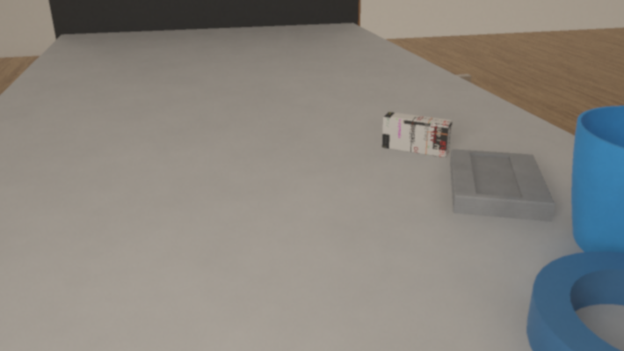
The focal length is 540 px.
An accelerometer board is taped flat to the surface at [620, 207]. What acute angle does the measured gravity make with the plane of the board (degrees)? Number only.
7

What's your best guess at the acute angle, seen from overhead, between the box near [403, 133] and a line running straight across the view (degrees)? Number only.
25

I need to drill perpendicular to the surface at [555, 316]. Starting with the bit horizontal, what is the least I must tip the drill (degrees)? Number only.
90

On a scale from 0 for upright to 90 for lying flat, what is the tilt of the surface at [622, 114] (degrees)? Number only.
2

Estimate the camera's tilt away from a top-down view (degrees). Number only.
65

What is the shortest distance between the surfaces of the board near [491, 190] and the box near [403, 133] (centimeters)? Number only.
1.3

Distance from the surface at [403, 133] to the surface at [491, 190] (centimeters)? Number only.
12.2

